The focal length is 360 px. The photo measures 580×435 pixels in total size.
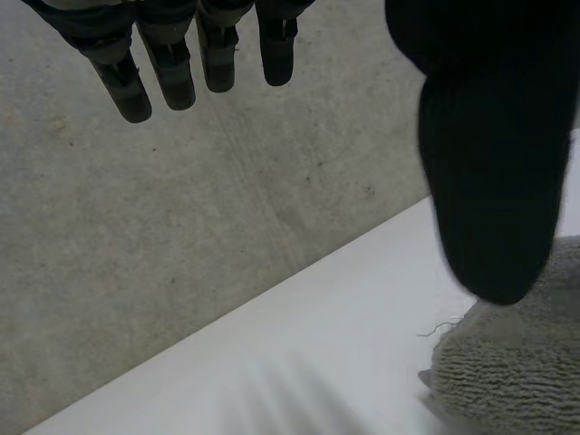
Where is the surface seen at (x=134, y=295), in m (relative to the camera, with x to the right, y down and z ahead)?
(-0.265, 0.128, 0.602)

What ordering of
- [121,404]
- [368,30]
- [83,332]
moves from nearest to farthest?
[121,404], [83,332], [368,30]

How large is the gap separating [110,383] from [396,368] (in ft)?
1.64

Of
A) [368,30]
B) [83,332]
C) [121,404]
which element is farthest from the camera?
[368,30]

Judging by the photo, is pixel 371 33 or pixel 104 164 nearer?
pixel 104 164

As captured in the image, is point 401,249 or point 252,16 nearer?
point 401,249

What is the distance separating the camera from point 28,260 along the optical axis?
553 mm

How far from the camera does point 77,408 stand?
0.54 meters

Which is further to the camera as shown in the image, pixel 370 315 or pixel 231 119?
pixel 231 119

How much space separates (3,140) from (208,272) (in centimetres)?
37.8

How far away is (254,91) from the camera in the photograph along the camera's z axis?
663 mm

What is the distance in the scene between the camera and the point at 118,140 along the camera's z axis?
591 mm

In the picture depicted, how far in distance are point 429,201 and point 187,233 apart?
1.602 ft

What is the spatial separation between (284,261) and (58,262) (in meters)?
0.38

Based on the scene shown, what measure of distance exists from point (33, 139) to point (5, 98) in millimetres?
70

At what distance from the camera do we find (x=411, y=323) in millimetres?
352

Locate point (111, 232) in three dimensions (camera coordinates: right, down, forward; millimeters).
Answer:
(-298, 20, 590)

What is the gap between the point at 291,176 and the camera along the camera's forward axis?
68.7cm

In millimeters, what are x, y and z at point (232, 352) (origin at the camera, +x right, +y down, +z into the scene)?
(-78, 178, 477)

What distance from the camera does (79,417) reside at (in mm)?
507

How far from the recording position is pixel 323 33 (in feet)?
2.31

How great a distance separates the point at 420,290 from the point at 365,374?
136mm

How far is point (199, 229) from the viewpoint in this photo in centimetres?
63.4
